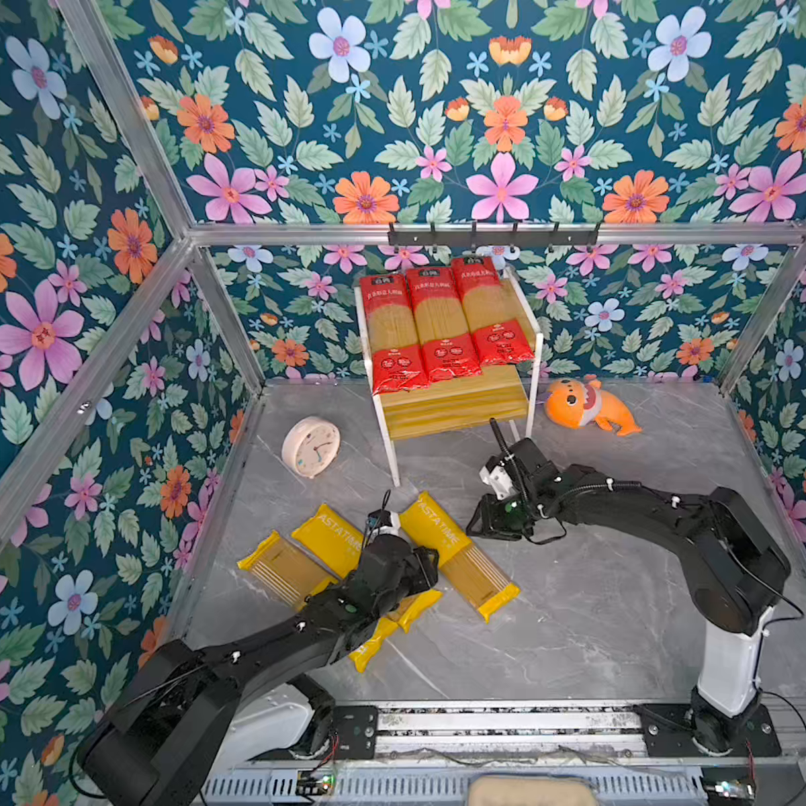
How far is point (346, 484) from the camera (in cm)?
105.1
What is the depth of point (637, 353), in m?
1.21
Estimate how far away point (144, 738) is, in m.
0.43
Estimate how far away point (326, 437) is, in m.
1.05
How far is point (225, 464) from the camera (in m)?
1.14
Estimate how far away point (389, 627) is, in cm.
85.1
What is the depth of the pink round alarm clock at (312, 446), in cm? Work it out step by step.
Physical span ≈ 12.7 cm
Edge pixels: (295, 472), (328, 419)
Apparent span = √((328 − 295)² + (472 − 419)²) = 62 px
Focal length ≈ 490 px
Depth = focal length × physical span / apparent span = 490 × 12.7 / 62 = 100.4 cm
